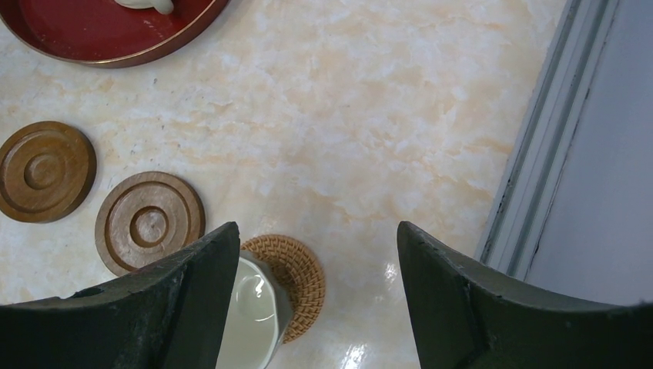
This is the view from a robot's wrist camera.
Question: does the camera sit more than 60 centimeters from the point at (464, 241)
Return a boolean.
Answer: false

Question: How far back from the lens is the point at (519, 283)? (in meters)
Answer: Maybe 0.083 meters.

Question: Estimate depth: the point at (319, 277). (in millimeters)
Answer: That's 309 millimeters.

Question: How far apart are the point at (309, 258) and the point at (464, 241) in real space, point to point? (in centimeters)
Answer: Approximately 14.5 centimeters.

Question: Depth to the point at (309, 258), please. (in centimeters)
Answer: Estimated at 31.3 centimeters.

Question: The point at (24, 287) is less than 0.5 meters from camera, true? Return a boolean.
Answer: true

